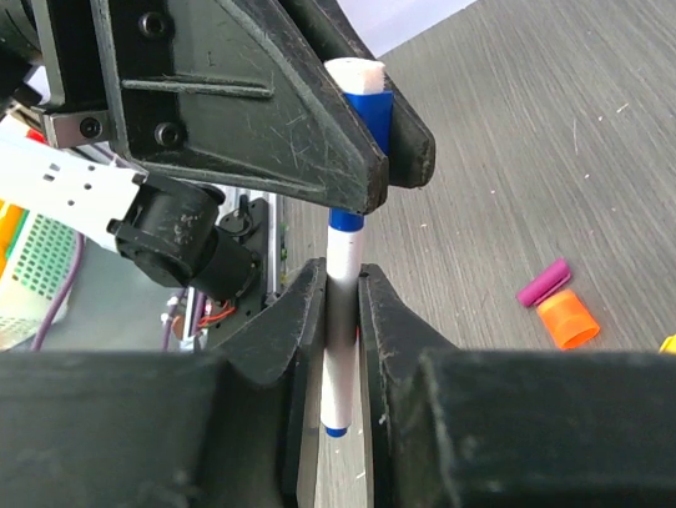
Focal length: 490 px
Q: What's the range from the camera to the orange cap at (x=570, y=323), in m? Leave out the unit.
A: 0.304
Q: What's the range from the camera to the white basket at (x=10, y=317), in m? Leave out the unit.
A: 0.637
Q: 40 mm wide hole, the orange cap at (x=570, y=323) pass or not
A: yes
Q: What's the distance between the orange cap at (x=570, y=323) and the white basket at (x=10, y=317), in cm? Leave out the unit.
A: 67.4
